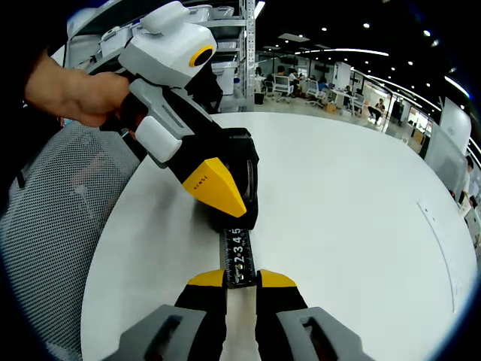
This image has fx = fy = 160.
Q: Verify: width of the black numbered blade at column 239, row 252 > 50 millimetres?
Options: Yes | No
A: No
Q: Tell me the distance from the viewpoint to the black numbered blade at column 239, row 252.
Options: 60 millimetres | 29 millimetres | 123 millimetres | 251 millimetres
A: 123 millimetres
